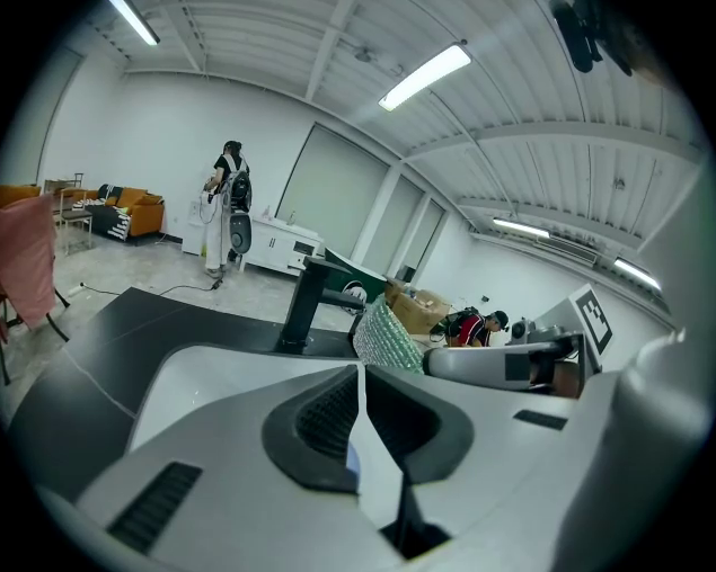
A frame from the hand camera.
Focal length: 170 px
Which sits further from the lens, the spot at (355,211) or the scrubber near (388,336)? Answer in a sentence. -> I'd go with the spot at (355,211).
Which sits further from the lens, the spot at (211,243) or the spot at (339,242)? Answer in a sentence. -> I'd go with the spot at (339,242).
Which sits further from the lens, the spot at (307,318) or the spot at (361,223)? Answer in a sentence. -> I'd go with the spot at (361,223).
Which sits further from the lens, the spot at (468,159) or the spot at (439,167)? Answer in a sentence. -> I'd go with the spot at (439,167).
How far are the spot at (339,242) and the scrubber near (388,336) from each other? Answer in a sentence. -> It comes to 3.09 m.
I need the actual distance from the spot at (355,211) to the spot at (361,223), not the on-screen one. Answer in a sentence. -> They're about 0.26 m apart.
